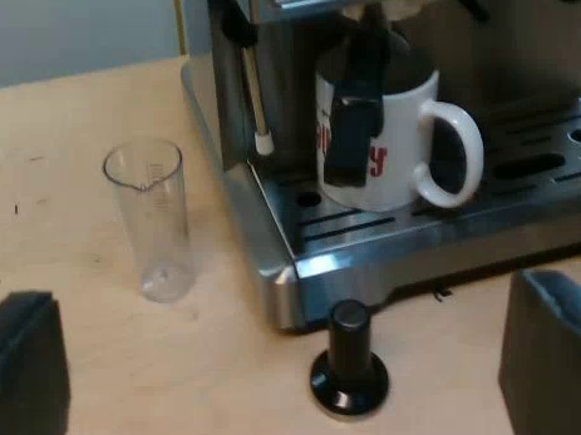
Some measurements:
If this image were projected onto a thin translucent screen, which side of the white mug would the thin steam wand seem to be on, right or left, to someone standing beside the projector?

left

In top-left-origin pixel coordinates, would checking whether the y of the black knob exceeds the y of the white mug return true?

yes

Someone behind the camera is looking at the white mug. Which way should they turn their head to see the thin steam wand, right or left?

left

